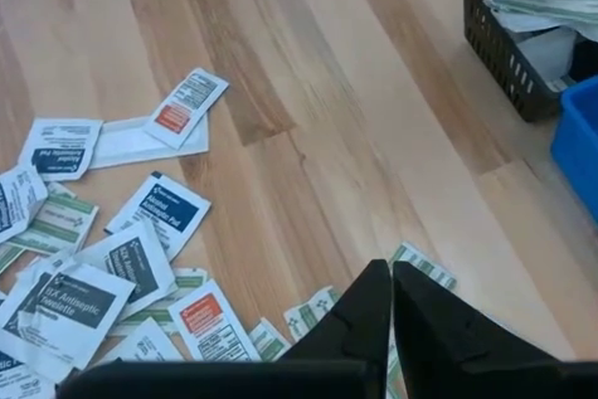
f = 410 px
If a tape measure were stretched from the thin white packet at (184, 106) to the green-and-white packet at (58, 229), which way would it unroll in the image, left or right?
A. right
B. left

B

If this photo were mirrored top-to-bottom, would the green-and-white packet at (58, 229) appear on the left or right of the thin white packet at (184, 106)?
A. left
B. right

A

